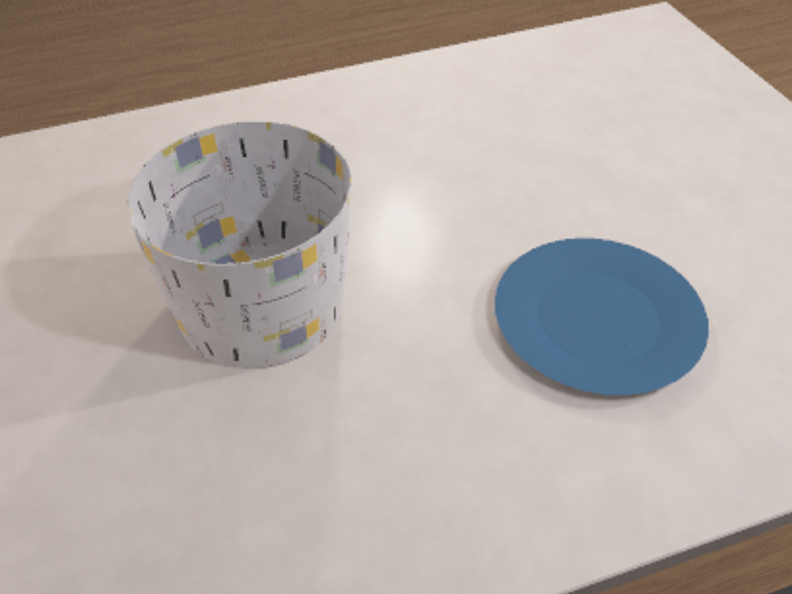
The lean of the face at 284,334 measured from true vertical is 8 degrees.
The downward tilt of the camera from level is 47 degrees.
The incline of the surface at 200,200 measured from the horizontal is 84 degrees.
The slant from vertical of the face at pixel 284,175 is 6 degrees.
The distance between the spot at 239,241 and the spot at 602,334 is 468 mm.
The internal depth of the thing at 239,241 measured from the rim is 181 mm.
